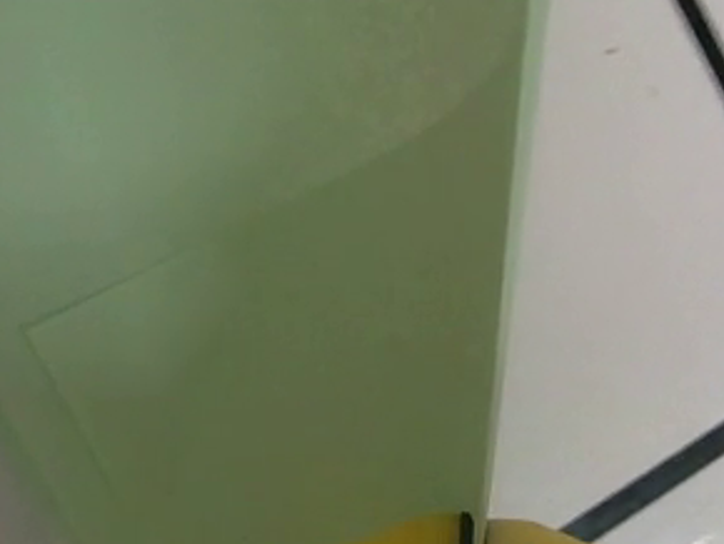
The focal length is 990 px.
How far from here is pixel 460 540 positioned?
8.6 centimetres

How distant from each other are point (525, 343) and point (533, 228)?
15 mm

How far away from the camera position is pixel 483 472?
12.6 centimetres

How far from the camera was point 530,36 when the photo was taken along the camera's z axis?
0.130 metres

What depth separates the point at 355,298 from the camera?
0.124 m

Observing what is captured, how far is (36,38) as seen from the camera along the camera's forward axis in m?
0.118

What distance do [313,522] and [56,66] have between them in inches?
2.44

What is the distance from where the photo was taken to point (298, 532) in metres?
0.121

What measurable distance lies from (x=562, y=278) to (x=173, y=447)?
0.053 meters

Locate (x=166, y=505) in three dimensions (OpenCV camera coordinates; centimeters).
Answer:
(-2.2, 2.7, 11.9)

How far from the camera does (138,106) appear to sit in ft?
0.393

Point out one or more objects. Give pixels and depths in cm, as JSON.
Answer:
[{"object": "paper", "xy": [166, 53], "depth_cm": 12.1}]

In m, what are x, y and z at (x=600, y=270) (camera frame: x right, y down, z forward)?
(0.032, 0.000, 0.129)

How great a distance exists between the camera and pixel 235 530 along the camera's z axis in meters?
0.120
